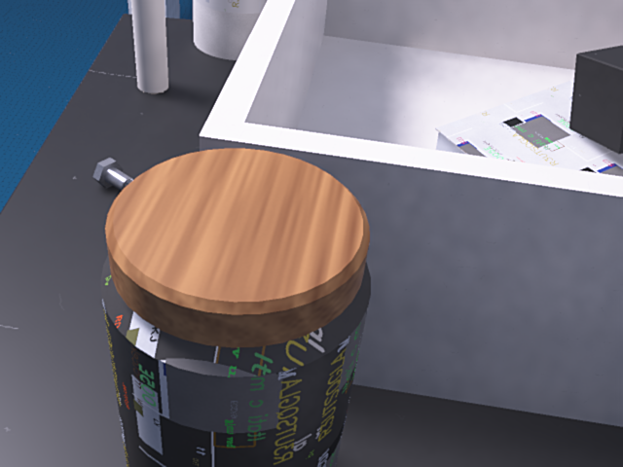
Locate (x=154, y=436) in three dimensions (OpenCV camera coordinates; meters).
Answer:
(-0.043, 0.055, 0.183)

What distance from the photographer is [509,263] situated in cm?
25.3

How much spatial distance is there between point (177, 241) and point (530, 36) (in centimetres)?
50.9

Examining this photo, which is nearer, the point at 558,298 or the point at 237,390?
the point at 237,390

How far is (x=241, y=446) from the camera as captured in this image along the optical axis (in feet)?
0.58

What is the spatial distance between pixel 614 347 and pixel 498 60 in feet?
1.27

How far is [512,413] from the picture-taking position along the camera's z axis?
11.91 inches

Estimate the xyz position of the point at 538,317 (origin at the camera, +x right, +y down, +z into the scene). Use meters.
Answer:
(0.091, 0.034, 0.268)

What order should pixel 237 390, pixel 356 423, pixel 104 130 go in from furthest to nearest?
pixel 104 130 > pixel 356 423 > pixel 237 390

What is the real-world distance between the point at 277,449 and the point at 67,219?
0.25m

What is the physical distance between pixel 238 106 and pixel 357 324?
0.11 m

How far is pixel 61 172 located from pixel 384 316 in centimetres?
24.0

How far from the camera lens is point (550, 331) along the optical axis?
0.27 meters

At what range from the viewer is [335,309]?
164 millimetres

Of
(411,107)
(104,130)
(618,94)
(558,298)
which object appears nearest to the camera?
(558,298)

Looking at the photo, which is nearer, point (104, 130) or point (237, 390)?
point (237, 390)

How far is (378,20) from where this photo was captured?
595 mm

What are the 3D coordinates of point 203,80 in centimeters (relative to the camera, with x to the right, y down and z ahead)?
(-8.4, -12.0, 52.7)

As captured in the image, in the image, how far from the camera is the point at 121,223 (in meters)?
0.17

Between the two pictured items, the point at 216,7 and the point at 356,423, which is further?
the point at 216,7

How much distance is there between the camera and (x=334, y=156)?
0.766 ft

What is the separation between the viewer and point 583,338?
27.2 centimetres

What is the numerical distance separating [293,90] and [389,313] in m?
0.18
